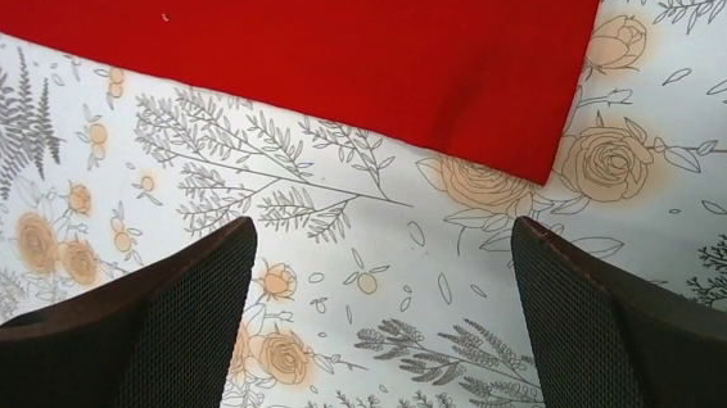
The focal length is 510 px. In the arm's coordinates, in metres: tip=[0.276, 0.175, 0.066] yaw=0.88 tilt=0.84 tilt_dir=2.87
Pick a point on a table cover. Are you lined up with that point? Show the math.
Table cover: pixel (382, 353)
Spot straight below the gripper: (441, 197)
Gap right in the picture: about -0.027 m
Gap up in the picture: about -0.072 m
Picture right, in the arm's axes = (cos(yaw), sin(yaw)) = (cos(0.88), sin(0.88)) = (0.637, 0.771)
Picture up, in the arm's axes = (-sin(yaw), cos(yaw)) = (-0.771, 0.637)
Move = gap right * picture right + gap up * picture up = -0.027 * (0.637, 0.771) + (-0.072) * (-0.771, 0.637) = (0.038, -0.067) m
Goal = tip + move = (0.276, 0.175) + (0.038, -0.067) = (0.314, 0.108) m
Distance to move = sqrt(0.038^2 + (-0.067)^2) = 0.077 m
Lined up (within 0.02 m)? 0.077 >= 0.02, so no
